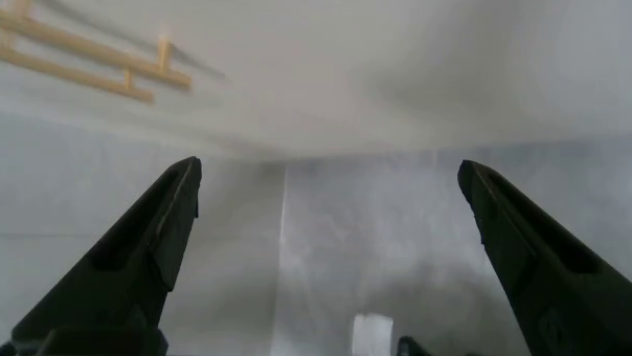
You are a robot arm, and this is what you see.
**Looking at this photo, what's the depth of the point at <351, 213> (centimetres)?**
84.2

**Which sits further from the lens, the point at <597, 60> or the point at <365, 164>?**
point at <365, 164>

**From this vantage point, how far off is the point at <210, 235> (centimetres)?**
83.6

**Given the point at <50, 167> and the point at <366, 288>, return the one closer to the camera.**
point at <50, 167>

